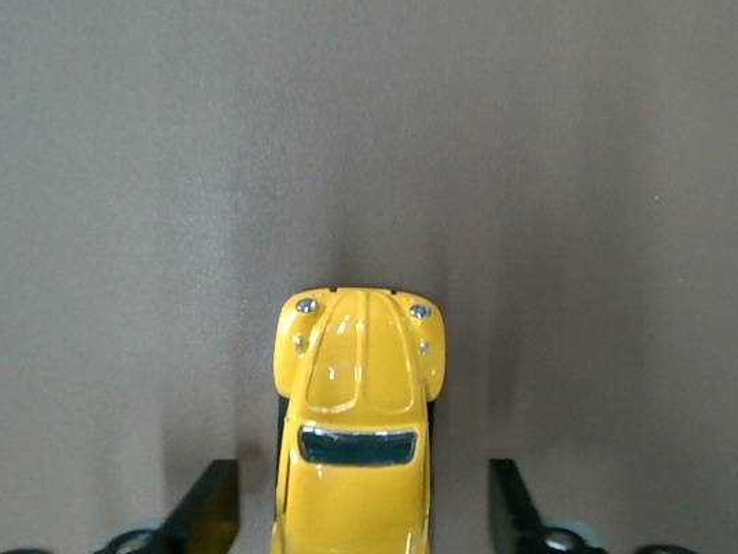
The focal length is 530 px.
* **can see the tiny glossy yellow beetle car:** YES.
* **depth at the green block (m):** Not in this picture.
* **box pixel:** Not in the image.
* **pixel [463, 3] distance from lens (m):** 0.16
